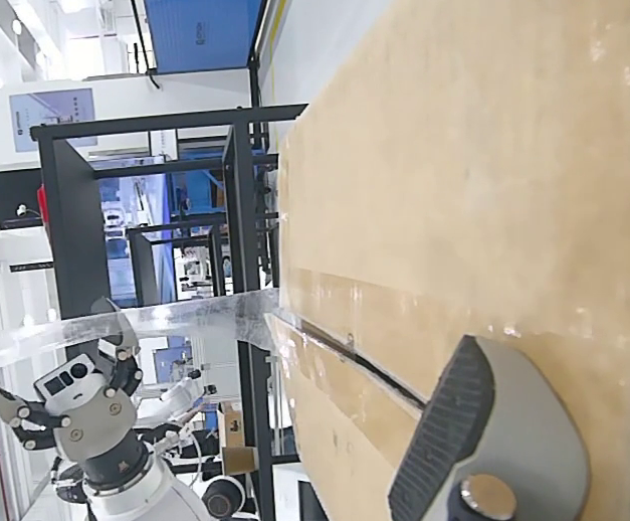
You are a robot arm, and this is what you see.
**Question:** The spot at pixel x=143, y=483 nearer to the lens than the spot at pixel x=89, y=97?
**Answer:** Yes

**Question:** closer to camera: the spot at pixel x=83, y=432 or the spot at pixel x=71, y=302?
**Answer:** The spot at pixel x=83, y=432

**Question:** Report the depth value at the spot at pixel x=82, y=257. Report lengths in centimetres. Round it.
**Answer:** About 82 cm

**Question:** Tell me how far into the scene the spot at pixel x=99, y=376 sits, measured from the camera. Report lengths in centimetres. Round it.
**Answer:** About 36 cm

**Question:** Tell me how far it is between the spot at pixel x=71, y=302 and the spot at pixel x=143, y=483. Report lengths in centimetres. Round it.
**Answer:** About 47 cm

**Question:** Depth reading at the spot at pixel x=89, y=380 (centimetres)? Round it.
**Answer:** About 36 cm

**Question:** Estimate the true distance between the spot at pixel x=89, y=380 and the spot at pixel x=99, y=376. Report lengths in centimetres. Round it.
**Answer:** About 1 cm

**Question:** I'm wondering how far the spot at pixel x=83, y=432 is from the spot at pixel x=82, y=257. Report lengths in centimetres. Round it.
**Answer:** About 54 cm

